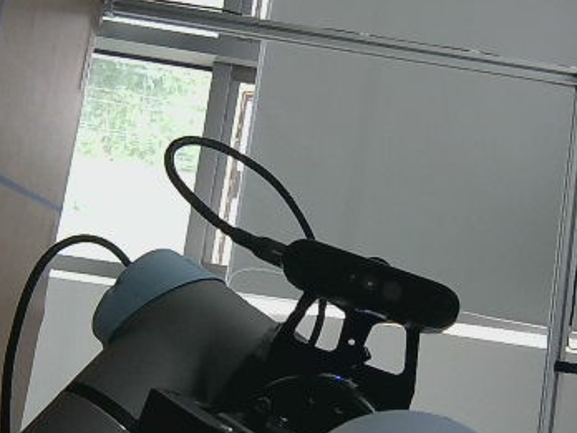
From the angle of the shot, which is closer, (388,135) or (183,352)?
(183,352)

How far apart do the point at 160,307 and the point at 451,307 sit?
0.605 feet

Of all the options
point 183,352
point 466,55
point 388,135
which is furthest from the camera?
point 388,135

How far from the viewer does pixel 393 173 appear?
2398mm

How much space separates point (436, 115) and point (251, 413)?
2171mm

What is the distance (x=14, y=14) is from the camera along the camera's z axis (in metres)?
1.086

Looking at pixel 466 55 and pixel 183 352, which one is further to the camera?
pixel 466 55

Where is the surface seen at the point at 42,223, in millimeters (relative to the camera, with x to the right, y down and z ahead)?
(-410, 12, 1319)

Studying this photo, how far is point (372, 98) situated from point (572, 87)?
1015 mm

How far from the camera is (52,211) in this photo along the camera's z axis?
1.356 meters

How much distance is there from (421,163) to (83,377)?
2.044m

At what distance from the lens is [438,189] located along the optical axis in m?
2.393

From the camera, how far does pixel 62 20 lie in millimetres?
1267

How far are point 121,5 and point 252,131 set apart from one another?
3.241 feet

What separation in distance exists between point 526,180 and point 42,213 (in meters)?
1.588

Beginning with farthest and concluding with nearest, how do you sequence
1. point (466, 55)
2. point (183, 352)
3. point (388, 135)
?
point (388, 135), point (466, 55), point (183, 352)

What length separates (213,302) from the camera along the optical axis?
466 millimetres

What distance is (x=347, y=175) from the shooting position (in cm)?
240.0

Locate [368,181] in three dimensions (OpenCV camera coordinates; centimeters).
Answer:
(25.1, -10.9, 239.7)

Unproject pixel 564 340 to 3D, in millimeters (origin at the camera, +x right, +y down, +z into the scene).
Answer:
(507, 228, 1376)

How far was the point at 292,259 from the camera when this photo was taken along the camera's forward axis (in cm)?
37.4

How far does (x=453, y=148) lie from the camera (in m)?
2.400
